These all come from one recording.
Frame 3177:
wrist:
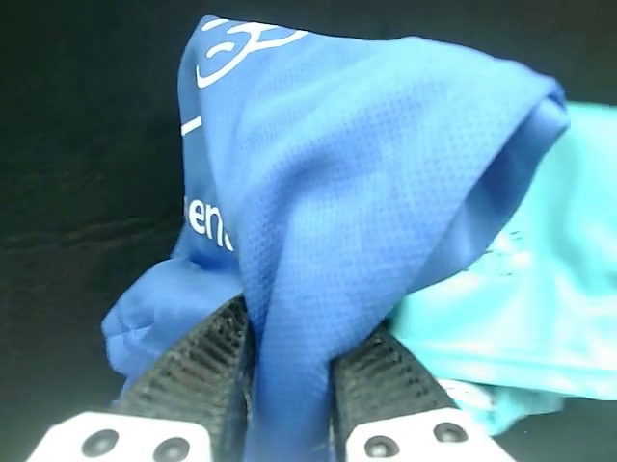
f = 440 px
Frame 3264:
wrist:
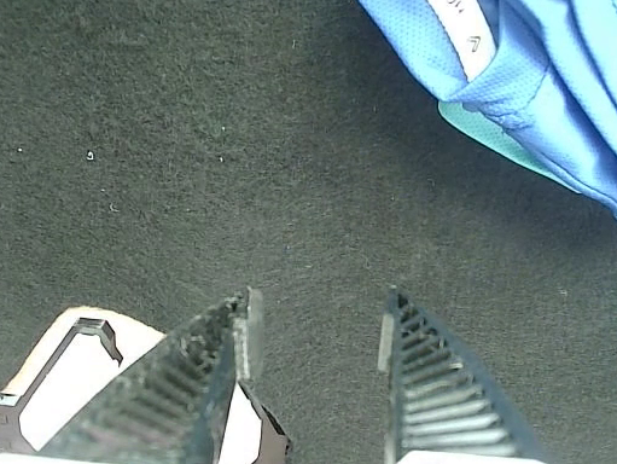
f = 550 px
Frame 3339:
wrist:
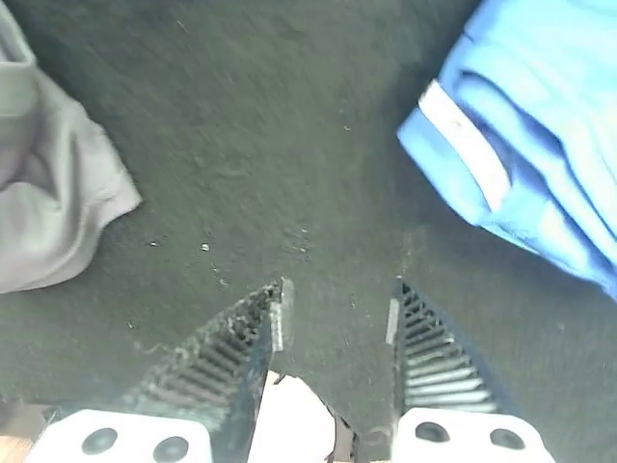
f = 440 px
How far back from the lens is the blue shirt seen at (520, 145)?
about 0.154 meters

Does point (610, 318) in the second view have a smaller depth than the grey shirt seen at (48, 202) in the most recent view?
no

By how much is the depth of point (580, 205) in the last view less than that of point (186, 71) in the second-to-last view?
0.033 meters

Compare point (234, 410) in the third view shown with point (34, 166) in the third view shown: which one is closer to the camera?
point (234, 410) in the third view shown

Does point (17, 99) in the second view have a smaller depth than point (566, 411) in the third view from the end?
yes

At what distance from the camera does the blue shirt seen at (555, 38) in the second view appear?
about 0.154 meters

